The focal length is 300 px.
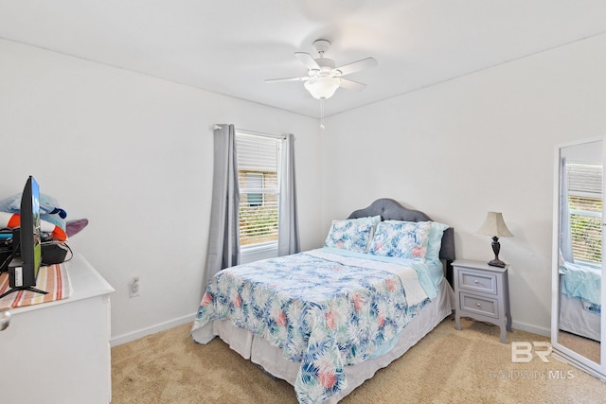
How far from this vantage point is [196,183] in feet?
10.4

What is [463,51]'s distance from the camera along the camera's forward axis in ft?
8.20

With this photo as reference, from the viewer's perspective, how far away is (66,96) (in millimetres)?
2418

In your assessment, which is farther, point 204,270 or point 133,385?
point 204,270

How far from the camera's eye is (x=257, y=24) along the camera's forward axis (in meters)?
2.04

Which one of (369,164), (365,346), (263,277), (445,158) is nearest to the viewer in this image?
(365,346)

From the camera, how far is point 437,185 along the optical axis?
10.7 ft

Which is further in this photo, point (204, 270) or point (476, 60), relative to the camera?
point (204, 270)

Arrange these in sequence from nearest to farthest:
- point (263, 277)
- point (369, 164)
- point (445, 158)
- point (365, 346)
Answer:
point (365, 346), point (263, 277), point (445, 158), point (369, 164)

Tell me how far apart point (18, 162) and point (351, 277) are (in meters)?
2.69

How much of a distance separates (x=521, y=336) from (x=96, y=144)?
406 cm

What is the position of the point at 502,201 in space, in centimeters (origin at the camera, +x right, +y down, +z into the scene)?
(188, -1, 280)

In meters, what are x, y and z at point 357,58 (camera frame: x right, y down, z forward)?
(0.47, -1.24, 2.55)

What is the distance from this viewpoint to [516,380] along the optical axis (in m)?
2.00

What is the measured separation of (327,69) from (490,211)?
80.9 inches

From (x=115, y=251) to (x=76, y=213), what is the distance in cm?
44

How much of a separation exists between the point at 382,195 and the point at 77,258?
3.12 meters

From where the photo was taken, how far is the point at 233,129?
334cm

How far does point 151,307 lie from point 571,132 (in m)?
4.01

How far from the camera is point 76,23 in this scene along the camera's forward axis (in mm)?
2006

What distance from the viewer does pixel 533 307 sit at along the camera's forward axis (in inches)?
105

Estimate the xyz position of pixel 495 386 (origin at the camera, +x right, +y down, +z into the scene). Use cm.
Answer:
(127, 122, 195)
